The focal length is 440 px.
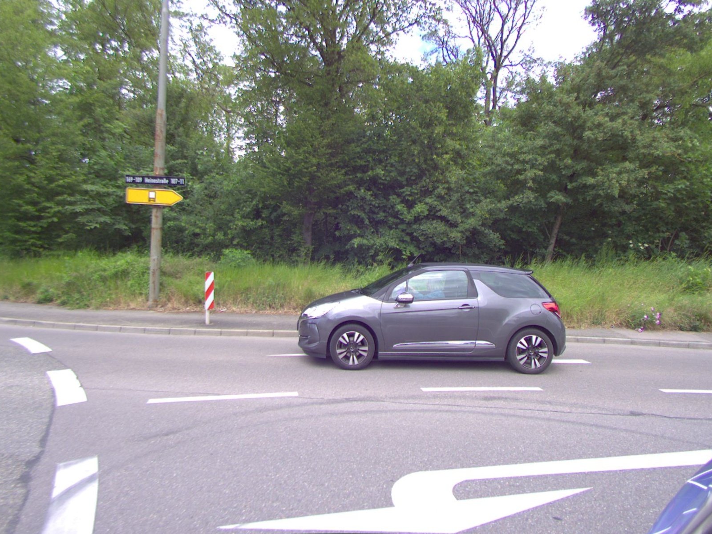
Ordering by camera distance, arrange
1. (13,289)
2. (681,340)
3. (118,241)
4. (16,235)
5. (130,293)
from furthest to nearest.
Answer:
(118,241) → (16,235) → (13,289) → (130,293) → (681,340)

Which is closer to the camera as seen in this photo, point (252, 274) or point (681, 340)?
point (681, 340)

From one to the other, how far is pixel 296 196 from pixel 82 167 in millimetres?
7477

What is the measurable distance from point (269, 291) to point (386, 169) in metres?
6.10

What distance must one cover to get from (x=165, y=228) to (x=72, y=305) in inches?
201

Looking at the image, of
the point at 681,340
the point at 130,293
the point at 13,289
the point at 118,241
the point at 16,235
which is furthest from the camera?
the point at 118,241

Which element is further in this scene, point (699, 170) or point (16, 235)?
point (16, 235)

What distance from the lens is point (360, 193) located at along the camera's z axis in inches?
558

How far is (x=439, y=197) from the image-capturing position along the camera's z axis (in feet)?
46.0

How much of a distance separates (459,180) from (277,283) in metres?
6.34

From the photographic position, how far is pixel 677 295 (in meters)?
9.84

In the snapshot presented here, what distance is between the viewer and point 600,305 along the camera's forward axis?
10.2 metres

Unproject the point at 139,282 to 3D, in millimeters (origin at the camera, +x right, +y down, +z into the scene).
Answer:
(-5491, 386, 11108)

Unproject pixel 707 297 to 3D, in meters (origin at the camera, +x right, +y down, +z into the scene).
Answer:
(7.98, 0.66, 10.22)

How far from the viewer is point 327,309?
6205 mm

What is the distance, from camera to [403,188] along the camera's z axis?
48.7 ft

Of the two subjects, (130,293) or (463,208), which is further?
(463,208)

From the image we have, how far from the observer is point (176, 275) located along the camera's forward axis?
11787 mm

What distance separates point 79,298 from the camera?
10.9 m

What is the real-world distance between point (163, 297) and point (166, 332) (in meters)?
2.71

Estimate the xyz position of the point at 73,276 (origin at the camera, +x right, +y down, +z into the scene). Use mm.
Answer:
(-7332, 230, 11315)

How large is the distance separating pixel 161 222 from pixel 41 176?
380cm

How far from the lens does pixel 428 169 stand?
14.4 metres
